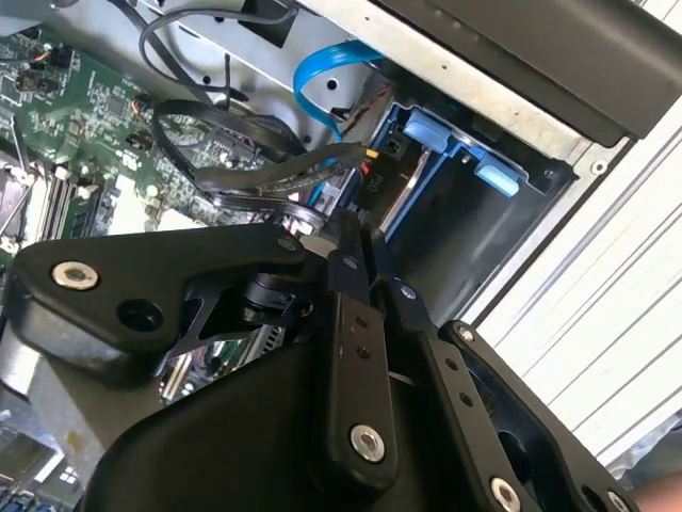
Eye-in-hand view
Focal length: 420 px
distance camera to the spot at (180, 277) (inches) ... 3
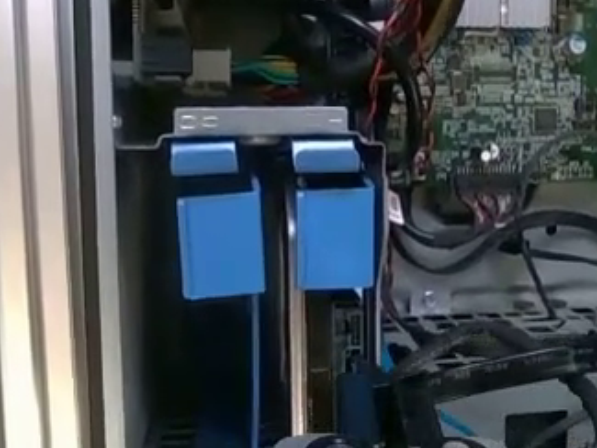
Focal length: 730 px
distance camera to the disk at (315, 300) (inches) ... 8
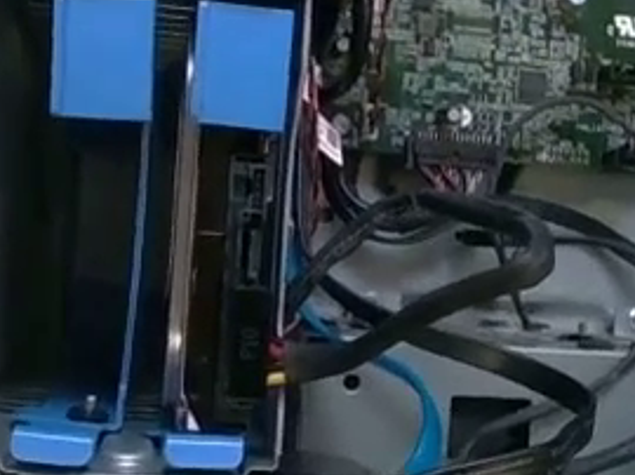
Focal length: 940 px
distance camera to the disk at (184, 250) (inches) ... 8
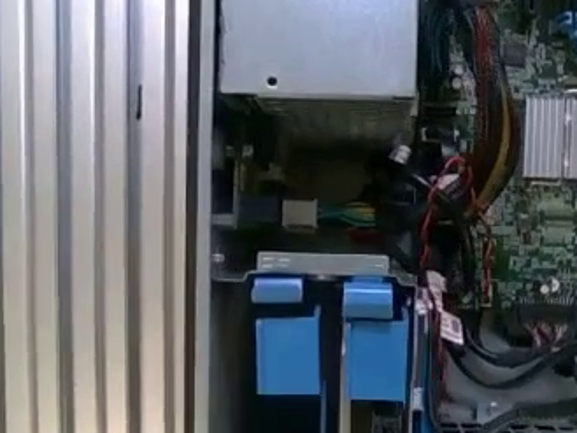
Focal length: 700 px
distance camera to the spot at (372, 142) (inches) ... 13
